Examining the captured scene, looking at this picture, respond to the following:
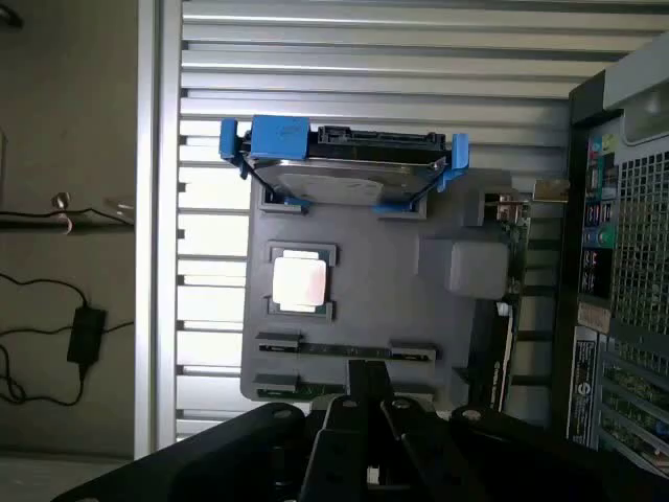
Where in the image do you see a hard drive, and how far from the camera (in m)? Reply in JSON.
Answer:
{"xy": [345, 178], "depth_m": 0.222}

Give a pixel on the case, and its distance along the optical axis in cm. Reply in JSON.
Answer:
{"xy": [627, 272], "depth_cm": 27.5}

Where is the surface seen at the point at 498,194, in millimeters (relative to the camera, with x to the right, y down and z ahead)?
(121, -46, 301)

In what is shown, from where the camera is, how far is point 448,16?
346 millimetres

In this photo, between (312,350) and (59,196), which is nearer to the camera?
(312,350)

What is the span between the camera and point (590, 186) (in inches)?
12.57

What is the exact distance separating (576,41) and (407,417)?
37.8 centimetres

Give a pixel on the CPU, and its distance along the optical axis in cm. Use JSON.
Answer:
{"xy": [301, 280], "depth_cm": 33.2}

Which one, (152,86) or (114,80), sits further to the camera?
(114,80)

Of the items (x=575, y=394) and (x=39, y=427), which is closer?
(x=575, y=394)

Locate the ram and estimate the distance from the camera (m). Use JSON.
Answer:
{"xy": [345, 350], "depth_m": 0.348}

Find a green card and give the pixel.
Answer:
(512, 241)

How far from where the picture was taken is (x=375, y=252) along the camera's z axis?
34.4 cm

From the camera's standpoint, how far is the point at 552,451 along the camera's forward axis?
8.7 centimetres

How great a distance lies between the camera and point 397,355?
332mm

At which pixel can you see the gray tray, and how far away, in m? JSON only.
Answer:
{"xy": [418, 315], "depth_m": 0.345}

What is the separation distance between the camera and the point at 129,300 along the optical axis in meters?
1.221

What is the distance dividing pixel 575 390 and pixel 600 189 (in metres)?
0.163

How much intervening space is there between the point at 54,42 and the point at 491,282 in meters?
1.507

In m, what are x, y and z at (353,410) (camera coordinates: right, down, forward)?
(0.005, 0.041, 0.108)

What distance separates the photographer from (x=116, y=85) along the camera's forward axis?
3.956 feet

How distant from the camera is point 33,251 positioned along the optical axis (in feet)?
4.037

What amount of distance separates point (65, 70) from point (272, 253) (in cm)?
128.1
